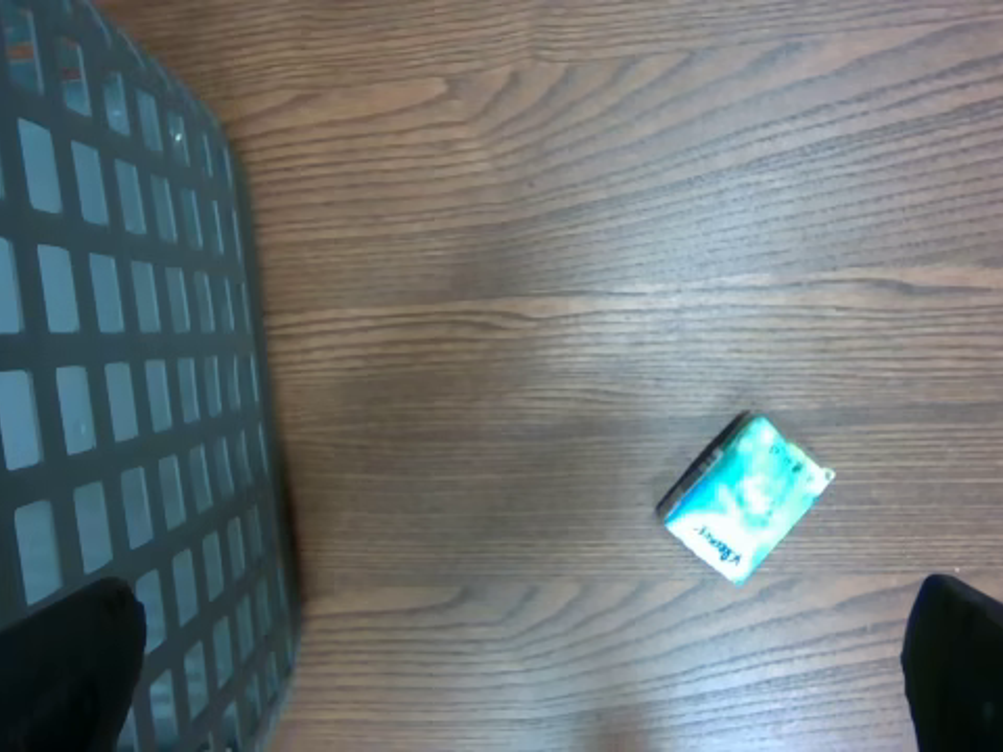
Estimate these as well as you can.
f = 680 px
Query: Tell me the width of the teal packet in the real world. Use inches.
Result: approx. 2.8 inches
